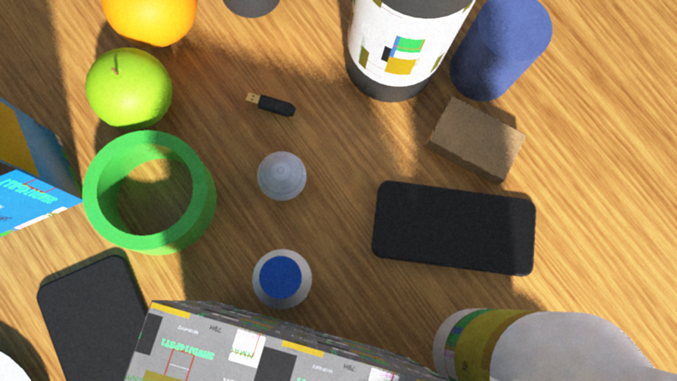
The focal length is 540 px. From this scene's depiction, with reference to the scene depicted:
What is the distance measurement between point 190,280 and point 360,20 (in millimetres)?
259

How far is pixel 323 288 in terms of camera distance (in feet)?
1.56

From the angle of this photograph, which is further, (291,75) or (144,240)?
(291,75)

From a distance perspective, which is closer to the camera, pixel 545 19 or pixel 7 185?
pixel 7 185

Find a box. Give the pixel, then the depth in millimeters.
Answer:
[475, 140], 488 millimeters

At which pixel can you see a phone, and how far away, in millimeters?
(454, 228), 484 millimeters

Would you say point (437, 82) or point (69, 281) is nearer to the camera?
point (69, 281)

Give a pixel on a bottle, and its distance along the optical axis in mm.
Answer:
(282, 279), 382 mm

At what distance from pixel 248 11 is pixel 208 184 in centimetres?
17.8

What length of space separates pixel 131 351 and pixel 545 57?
46.5 centimetres

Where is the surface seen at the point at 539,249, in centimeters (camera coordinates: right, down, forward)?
(18.3, 5.3, 49.4)

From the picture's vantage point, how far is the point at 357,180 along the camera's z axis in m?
0.50

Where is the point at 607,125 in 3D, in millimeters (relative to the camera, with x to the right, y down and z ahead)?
(259, -62, 522)

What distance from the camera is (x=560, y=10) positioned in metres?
0.54

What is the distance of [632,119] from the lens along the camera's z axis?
0.53 m

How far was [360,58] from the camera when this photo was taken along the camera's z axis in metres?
0.46

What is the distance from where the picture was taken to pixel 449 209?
48.8 centimetres

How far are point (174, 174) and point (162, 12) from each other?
0.14m

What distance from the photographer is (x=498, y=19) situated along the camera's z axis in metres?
0.44

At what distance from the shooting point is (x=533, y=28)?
439mm
